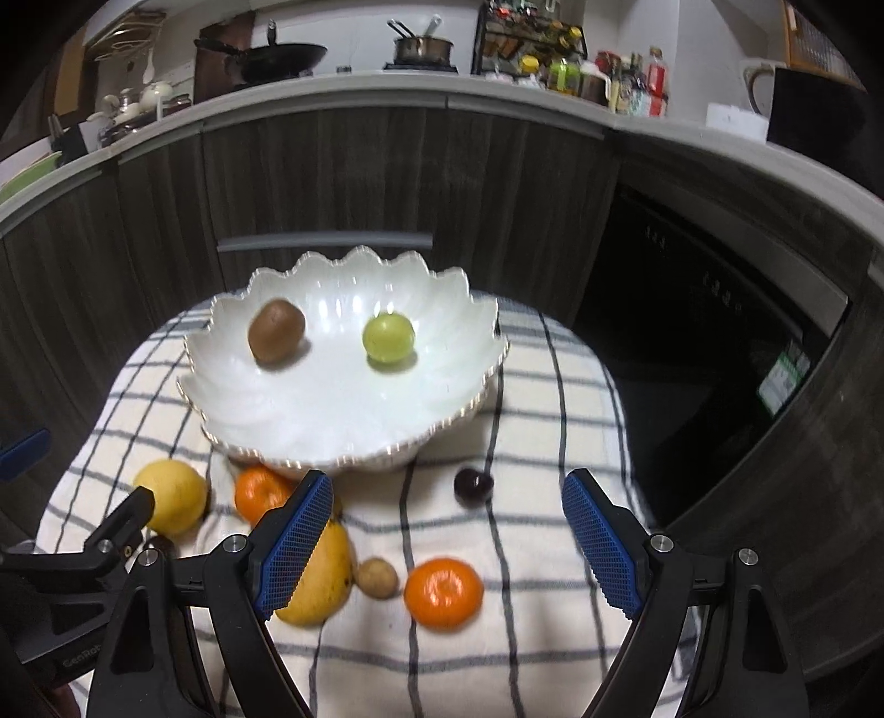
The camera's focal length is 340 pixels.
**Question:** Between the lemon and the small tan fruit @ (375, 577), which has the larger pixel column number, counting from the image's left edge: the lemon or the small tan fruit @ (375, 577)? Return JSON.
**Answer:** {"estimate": "the small tan fruit"}

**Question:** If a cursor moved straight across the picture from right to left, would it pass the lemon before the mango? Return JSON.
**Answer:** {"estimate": "no"}

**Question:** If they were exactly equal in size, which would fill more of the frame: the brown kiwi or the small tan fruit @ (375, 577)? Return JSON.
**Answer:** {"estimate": "the small tan fruit"}

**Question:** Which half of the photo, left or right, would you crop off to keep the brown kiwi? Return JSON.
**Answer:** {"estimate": "right"}

